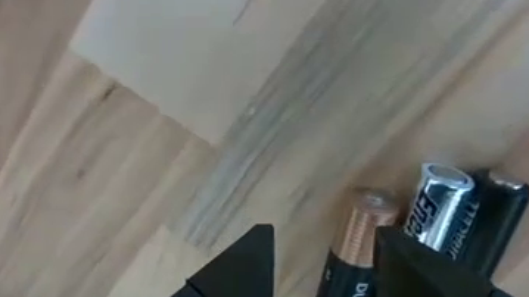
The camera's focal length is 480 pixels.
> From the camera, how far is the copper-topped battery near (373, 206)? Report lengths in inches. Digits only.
5
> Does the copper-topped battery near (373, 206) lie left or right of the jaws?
right
